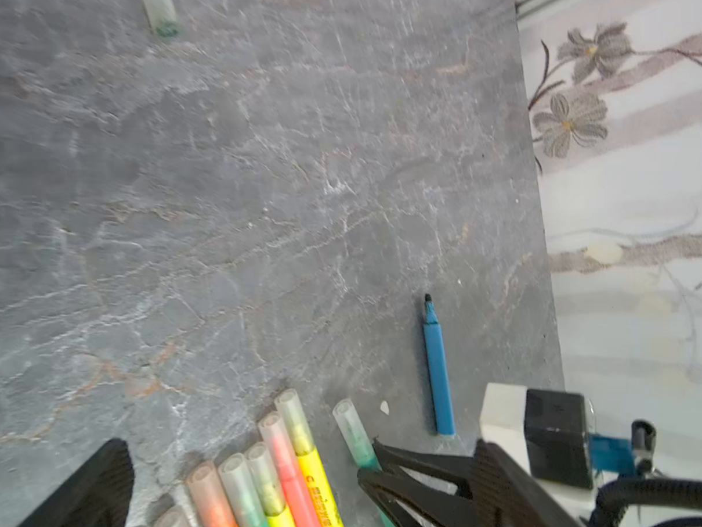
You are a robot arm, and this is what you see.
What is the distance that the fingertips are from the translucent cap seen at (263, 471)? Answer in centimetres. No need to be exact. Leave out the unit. 15
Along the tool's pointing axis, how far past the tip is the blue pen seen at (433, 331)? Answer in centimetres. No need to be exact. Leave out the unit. 21
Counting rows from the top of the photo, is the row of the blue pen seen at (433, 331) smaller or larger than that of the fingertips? smaller
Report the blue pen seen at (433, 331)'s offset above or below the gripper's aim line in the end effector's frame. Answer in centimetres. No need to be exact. down: 14
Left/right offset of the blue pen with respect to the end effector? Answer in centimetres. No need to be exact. right: 12
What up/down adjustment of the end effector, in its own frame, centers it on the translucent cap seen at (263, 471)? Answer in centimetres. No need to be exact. down: 12
